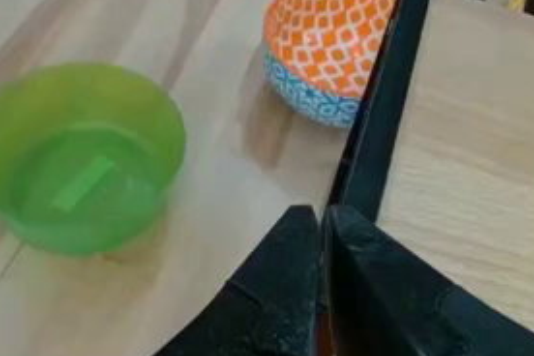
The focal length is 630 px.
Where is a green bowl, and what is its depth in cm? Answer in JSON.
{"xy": [76, 134], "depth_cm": 40.2}
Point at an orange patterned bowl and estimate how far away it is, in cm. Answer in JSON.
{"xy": [326, 18], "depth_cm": 46.4}
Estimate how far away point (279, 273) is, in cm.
7.9
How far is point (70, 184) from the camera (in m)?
0.377
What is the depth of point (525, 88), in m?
0.266
